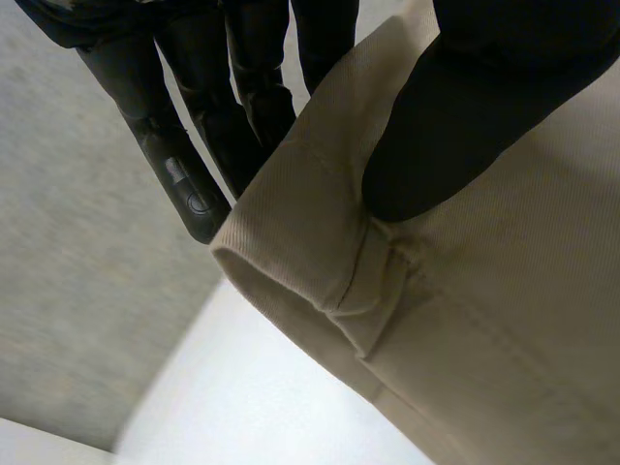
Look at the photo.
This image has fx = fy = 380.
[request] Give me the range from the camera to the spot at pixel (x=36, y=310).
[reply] Approximately 56.3cm.
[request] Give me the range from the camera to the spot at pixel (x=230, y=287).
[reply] Approximately 61.0cm.
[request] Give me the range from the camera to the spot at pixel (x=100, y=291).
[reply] Approximately 59.2cm.
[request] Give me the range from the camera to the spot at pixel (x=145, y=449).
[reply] Approximately 49.6cm.
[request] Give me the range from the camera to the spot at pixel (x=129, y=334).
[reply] Approximately 61.7cm.
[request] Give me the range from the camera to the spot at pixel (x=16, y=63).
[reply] Approximately 51.2cm.
